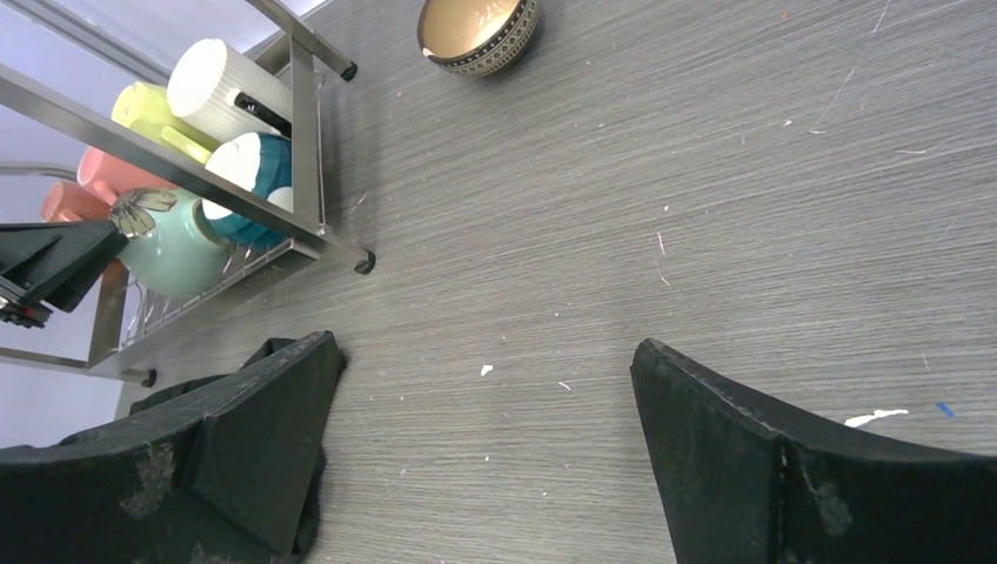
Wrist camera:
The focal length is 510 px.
If only the gripper can move, must it move right to line up with the ribbed white mug? Reply YES or NO. -> NO
Does the distance from the fingertips to the bowl near (475, 32), in a straight line, come to more than 0.2 meters? Reply YES or NO. -> YES
